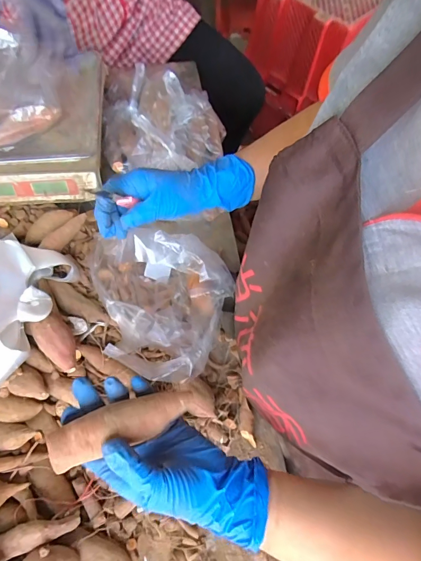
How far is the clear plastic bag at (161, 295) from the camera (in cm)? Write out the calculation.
Opposite edges: (158, 228), (158, 381)
Physical span ~ 20.5 cm
Apparent span = 381 - 228 = 153 px
Focal length ~ 350 px
Depth = focal length * physical span / apparent span = 350 * 20.5 / 153 = 46.9 cm
